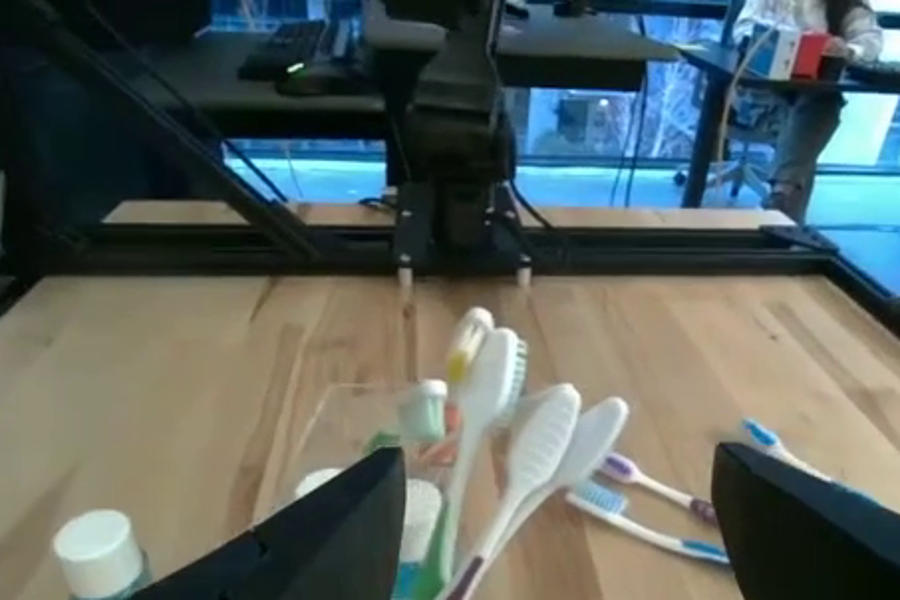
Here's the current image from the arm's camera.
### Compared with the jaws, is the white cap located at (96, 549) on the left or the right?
Left

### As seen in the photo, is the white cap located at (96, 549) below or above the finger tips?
Below

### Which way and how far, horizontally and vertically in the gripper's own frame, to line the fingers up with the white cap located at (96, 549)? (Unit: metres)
Left: 0.146 m, down: 0.076 m

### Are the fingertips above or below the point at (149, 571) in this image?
Above

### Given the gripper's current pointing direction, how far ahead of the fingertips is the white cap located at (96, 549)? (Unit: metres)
Approx. 0.077 m

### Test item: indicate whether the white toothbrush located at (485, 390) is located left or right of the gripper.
Left

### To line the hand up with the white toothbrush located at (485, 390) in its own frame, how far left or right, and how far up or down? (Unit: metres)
Left: 0.018 m, down: 0.020 m

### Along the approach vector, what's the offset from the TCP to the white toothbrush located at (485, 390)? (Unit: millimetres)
Approx. 79 mm

